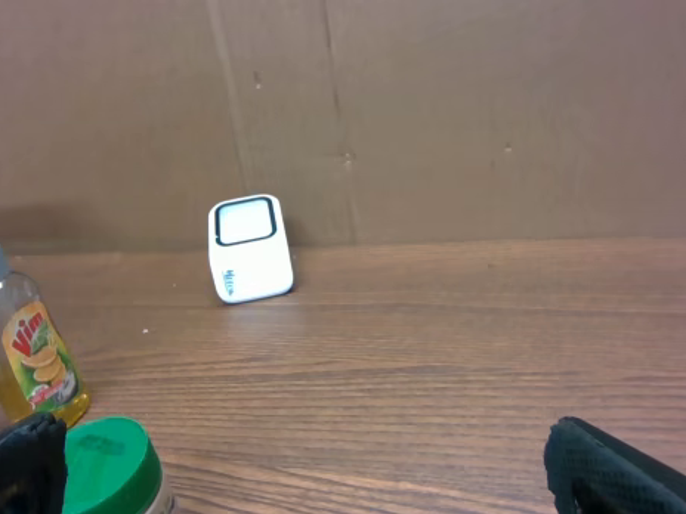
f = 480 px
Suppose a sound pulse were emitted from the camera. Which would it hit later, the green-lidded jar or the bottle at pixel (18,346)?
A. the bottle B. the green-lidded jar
A
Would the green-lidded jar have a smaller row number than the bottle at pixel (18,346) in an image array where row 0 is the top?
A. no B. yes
A
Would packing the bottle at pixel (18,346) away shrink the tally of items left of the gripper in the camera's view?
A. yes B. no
A
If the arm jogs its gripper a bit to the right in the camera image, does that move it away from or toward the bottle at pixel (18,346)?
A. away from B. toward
A
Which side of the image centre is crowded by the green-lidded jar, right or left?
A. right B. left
B
